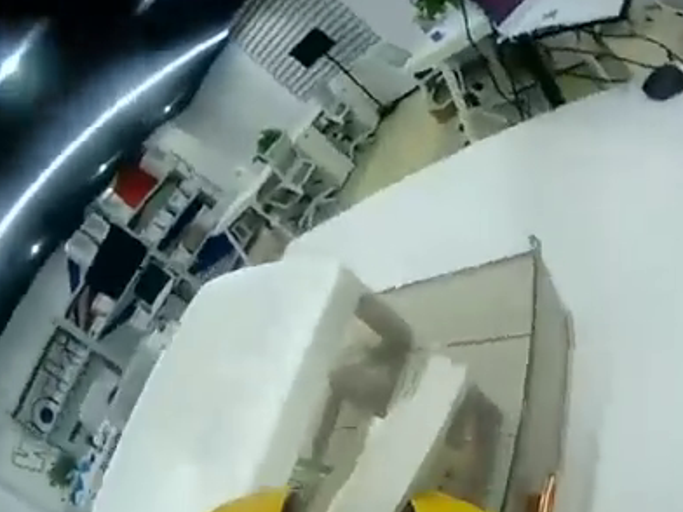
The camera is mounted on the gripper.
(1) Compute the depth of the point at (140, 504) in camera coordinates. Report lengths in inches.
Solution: 6.5 in
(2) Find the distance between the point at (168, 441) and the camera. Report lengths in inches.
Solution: 7.6 in
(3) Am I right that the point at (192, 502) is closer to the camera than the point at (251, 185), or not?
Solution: yes
